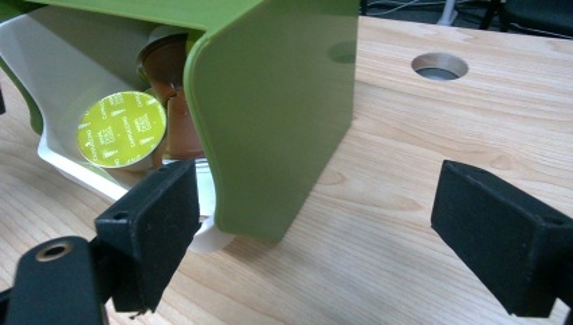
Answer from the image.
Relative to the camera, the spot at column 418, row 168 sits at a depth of 200 mm.
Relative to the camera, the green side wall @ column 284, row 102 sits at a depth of 128 mm.
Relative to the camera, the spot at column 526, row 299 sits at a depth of 63 mm.
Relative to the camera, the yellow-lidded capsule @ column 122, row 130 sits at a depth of 177 mm.
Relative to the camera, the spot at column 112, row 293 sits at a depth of 62 mm.
